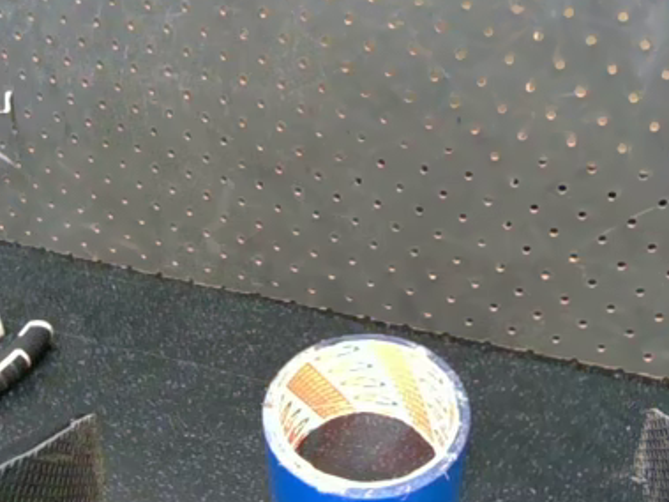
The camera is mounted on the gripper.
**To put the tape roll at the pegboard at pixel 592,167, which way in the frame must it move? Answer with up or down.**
up

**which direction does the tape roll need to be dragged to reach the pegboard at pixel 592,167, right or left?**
right

